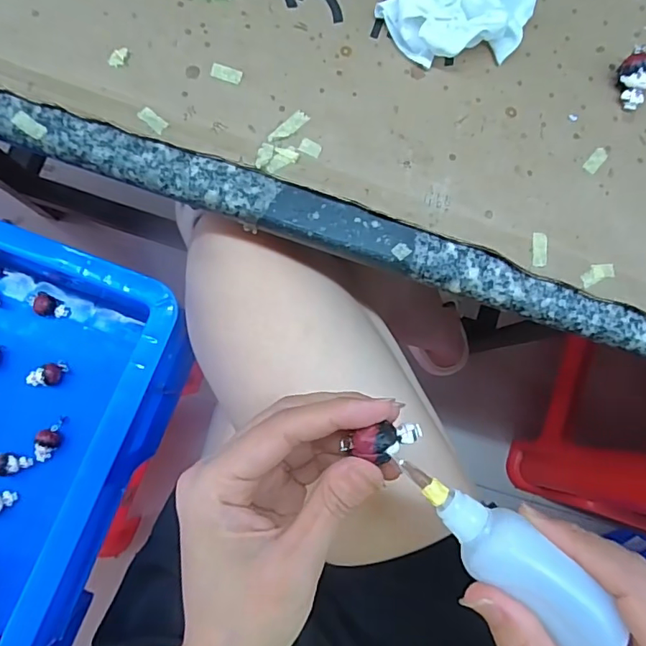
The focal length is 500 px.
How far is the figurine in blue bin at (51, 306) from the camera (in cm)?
46.7
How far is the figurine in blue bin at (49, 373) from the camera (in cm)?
45.8
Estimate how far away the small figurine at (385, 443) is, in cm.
20.9
